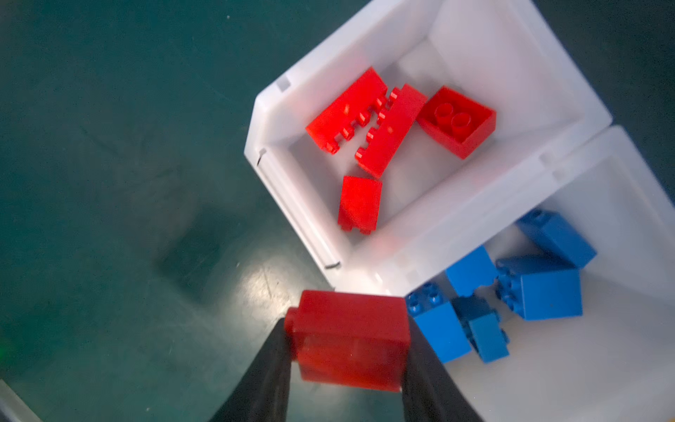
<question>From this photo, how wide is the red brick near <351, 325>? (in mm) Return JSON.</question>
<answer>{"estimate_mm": 41}</answer>
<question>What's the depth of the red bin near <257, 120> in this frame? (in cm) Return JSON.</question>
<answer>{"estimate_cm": 14.8}</answer>
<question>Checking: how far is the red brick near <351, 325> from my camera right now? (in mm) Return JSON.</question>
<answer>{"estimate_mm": 78}</answer>
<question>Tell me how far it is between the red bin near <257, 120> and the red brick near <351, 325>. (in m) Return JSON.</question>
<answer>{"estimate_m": 0.123}</answer>
